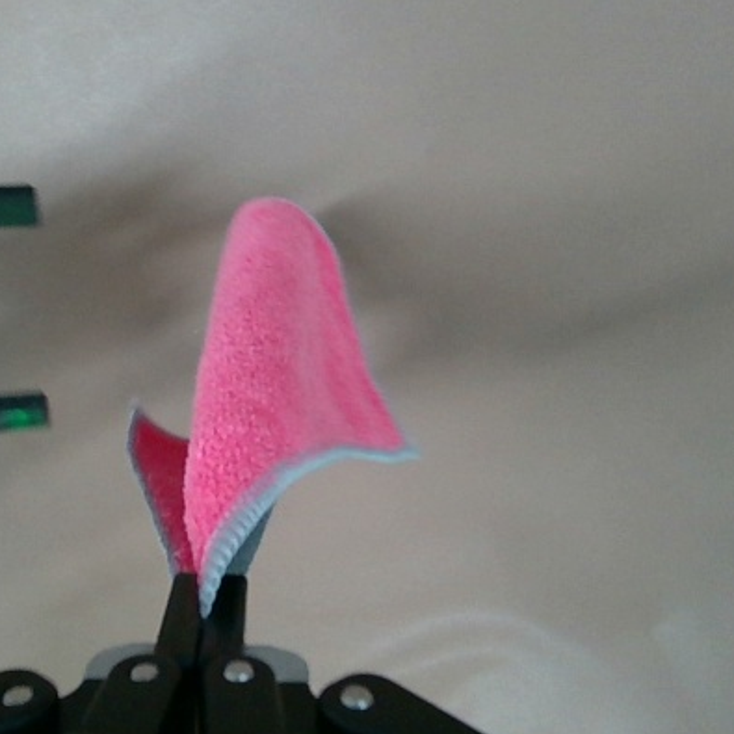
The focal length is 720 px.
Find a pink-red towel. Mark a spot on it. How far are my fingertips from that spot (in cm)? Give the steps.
Where the fingertips would meet: at (213, 617), depth ≈ 16.4 cm
Pink-red towel: at (287, 398), depth ≈ 18.3 cm
Forward = object depth - fingertip depth = 18.3 - 16.4 = 1.9 cm
Right of the fingertips ≈ 1.7 cm
Down from the fingertips ≈ -4.9 cm
Total distance = √(forward² + right² + down²) = √(1.9² + 1.7² + (-4.9)²) = 5.5 cm
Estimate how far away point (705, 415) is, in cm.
53.8
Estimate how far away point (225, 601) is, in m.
0.15
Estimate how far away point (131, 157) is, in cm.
52.2
